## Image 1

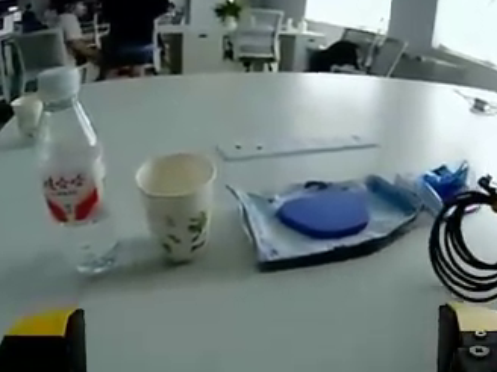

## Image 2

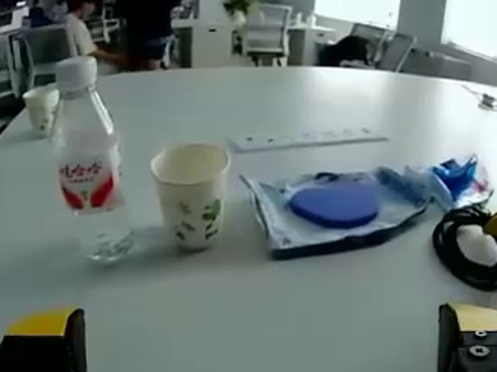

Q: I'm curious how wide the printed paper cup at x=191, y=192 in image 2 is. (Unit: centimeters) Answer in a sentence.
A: Side to side, the width of the printed paper cup at x=191, y=192 in image 2 is about 5.5cm.
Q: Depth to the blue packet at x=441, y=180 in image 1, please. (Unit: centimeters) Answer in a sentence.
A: Seen from the camera, the blue packet at x=441, y=180 in image 1 lies at a depth of 39.3cm.
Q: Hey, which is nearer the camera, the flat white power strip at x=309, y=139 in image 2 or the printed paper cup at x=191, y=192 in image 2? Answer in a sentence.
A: Looking at the flat white power strip at x=309, y=139 in image 2 and the printed paper cup at x=191, y=192 in image 2, the camera sits closer to the printed paper cup.
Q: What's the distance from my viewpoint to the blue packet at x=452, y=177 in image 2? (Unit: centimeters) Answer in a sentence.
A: The scene depth at the blue packet at x=452, y=177 in image 2 is 38.9cm.
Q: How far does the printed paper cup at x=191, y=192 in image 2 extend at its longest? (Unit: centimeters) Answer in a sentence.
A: The overall length of the printed paper cup at x=191, y=192 in image 2 works out to 9.9cm.
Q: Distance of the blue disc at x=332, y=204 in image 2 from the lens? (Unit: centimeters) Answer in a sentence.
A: The z-distance from the camera to the blue disc at x=332, y=204 in image 2 is 34.5cm.
